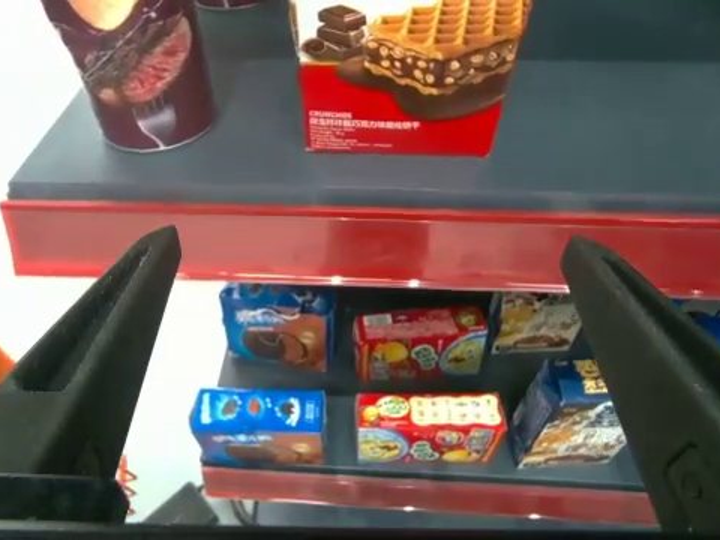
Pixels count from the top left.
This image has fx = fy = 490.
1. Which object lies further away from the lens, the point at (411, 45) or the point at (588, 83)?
The point at (588, 83)
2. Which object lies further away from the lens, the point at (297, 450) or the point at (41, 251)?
The point at (297, 450)
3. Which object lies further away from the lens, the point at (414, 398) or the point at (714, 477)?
The point at (414, 398)
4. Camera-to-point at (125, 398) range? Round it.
Approx. 9 centimeters
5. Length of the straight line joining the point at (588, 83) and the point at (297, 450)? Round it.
Approx. 42 centimeters
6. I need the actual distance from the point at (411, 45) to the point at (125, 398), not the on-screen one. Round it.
Approx. 19 centimeters
